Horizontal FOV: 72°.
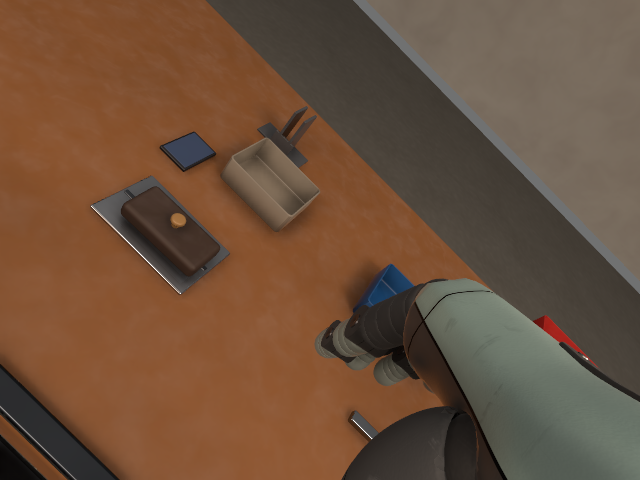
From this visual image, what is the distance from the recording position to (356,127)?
118.30 inches

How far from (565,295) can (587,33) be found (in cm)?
235.2

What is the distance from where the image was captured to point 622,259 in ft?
15.340

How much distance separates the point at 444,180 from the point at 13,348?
3174 mm

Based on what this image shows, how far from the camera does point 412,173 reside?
310.3 centimetres

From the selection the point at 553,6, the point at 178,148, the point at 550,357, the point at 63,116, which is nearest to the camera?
the point at 550,357

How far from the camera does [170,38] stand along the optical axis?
0.944 m

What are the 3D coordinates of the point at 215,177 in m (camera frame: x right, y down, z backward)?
(-0.189, -0.113, -0.797)

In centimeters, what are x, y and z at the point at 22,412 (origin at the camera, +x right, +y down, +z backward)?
(-30.1, 17.4, -44.6)

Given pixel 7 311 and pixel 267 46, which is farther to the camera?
pixel 267 46

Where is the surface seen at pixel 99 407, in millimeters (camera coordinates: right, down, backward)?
(-250, 190, -500)

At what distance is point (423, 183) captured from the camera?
10.221ft

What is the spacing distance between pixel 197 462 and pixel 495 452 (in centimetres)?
53.3

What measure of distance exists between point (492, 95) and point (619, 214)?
5.798ft

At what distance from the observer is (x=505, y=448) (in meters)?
0.077

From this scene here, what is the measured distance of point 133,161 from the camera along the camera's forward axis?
713mm

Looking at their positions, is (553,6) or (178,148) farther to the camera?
(553,6)

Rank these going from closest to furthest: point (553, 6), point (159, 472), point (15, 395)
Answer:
point (15, 395) → point (159, 472) → point (553, 6)

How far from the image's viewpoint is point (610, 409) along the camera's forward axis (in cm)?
7.4

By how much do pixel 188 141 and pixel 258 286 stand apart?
29.8 cm

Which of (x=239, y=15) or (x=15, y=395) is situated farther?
(x=239, y=15)

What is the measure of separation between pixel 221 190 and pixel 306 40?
2.873 metres

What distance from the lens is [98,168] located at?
2.195ft
